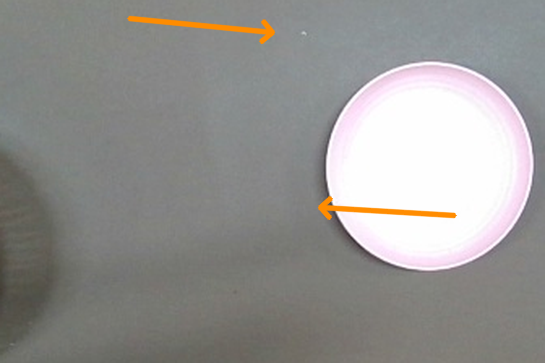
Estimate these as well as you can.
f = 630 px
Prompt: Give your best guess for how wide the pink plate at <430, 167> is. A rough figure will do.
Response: 20 centimetres

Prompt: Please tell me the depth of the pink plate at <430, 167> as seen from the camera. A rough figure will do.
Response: 61 centimetres

